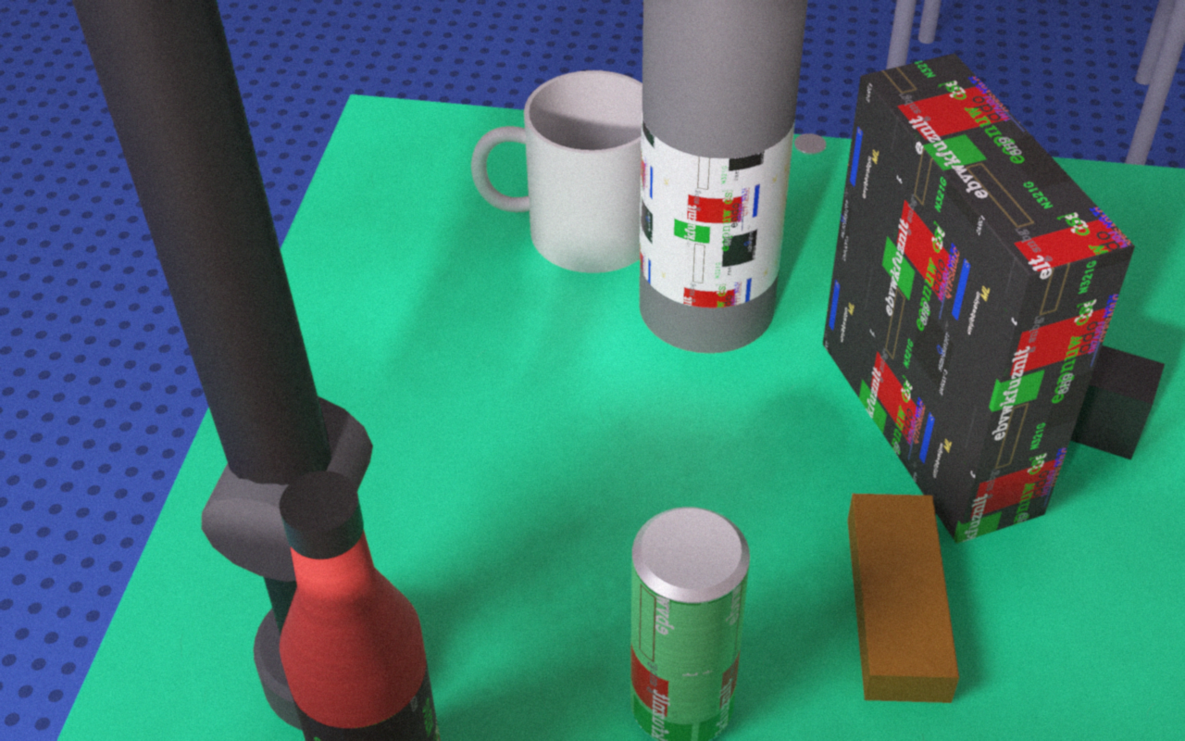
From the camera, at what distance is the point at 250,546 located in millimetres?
655

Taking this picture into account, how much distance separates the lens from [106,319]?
221.5cm

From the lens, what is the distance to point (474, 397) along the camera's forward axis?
3.009 ft

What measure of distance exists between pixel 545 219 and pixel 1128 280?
38.5 cm

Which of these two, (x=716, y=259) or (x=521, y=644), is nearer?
(x=521, y=644)

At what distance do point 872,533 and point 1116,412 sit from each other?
16.9 centimetres

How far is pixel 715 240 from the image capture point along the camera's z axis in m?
0.87

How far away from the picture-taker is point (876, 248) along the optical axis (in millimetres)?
833

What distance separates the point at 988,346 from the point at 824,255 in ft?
0.89

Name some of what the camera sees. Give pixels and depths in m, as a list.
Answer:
- box (967, 293): 0.747 m
- block (901, 599): 0.781 m

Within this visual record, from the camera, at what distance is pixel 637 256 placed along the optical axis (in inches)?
39.26

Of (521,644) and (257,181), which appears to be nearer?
(257,181)

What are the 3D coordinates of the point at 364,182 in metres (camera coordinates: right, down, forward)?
(-0.162, -0.134, 1.061)

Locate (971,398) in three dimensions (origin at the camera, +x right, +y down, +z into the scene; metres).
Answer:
(0.196, 0.015, 0.773)

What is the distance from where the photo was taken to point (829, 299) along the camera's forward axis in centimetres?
91.4

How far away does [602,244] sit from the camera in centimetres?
97.6

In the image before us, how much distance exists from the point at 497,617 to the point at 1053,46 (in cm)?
217.2

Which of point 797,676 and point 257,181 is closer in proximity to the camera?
point 257,181
